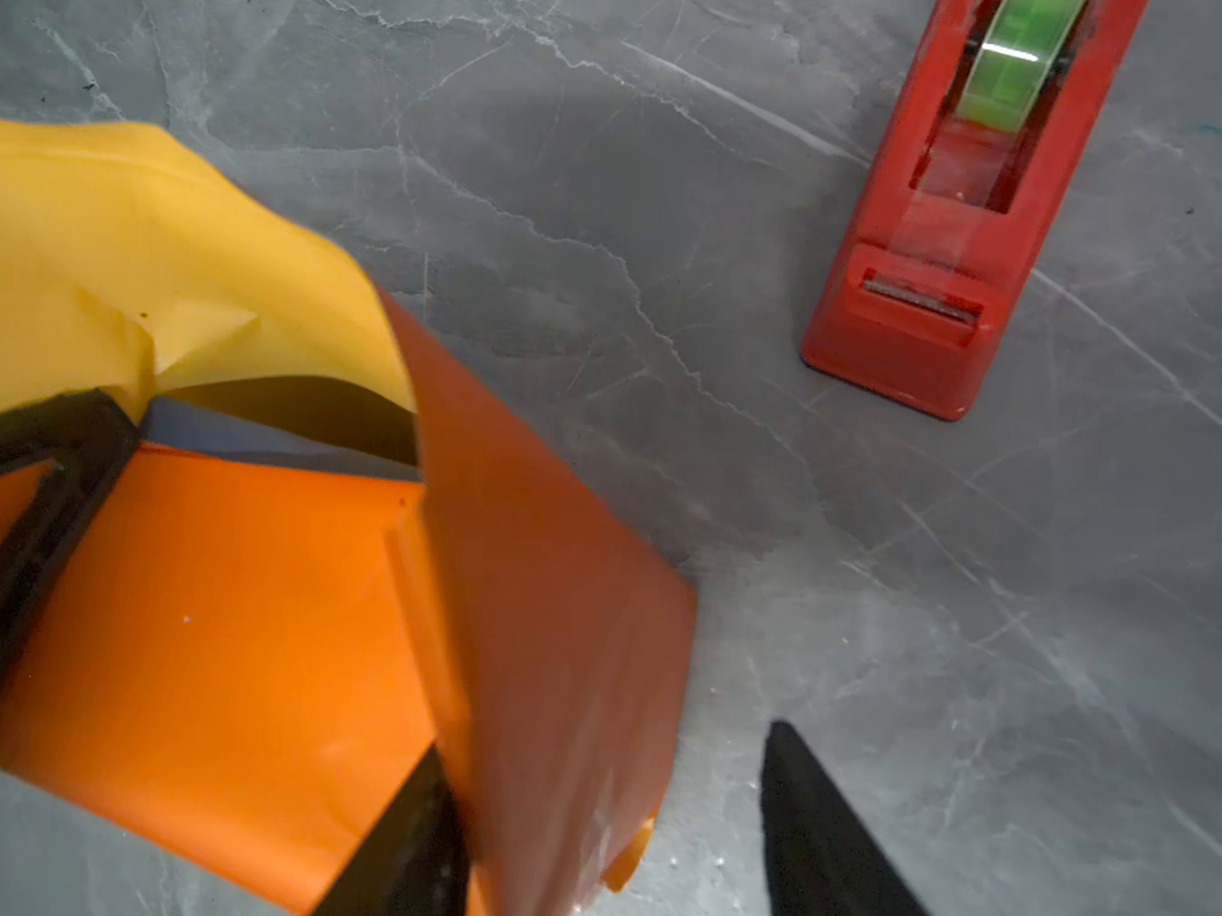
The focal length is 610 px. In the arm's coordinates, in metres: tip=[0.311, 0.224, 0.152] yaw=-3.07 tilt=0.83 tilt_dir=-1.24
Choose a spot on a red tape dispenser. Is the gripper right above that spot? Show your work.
Red tape dispenser: pixel (994, 140)
Where the gripper would land: (706, 686)
Offset right in the picture ~ 0.103 m
Offset up in the picture ~ 0.155 m
Picture right, in the arm's axes = (cos(yaw), sin(yaw)) = (cos(-3.07), sin(-3.07)) = (-0.997, -0.072)
Picture up, in the arm's axes = (-sin(yaw), cos(yaw)) = (0.072, -0.997)
Move = offset right * picture right + offset up * picture up = 0.103 * (-0.997, -0.072) + 0.155 * (0.072, -0.997) = (-0.092, -0.162) m
Target = tip + move = (0.311, 0.224) + (-0.092, -0.162) = (0.219, 0.062) m
Distance to move = sqrt((-0.092)**2 + (-0.162)**2) = 0.186 m
Lined up (within 0.02 m)? 0.186 >= 0.02, so no
